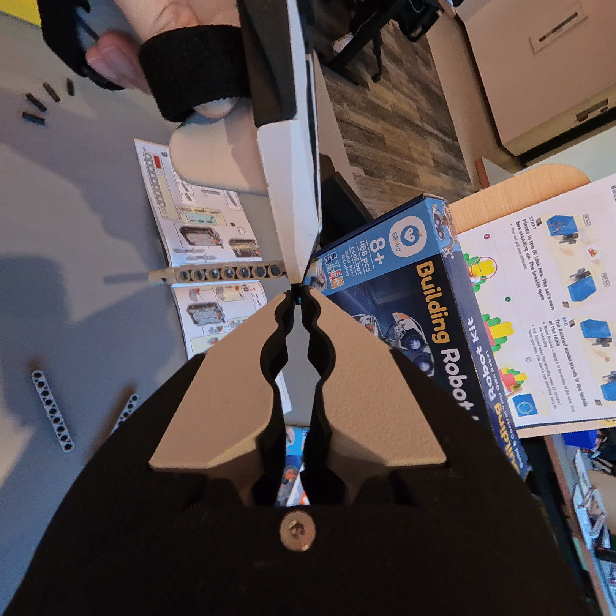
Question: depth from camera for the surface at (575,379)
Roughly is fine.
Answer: The camera is 394 mm from the surface at (575,379).

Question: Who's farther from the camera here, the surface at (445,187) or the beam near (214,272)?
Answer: That would be the surface at (445,187).

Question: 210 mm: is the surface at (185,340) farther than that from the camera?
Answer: Yes

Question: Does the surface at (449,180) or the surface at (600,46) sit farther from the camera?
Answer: The surface at (600,46) is farther.

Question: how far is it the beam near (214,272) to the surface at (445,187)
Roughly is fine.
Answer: 3791 mm or so.

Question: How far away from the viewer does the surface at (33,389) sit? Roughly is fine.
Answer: Around 245 mm.

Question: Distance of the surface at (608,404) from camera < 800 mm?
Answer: Yes

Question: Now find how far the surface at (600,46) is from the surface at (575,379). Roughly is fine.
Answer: The distance is about 7558 mm.

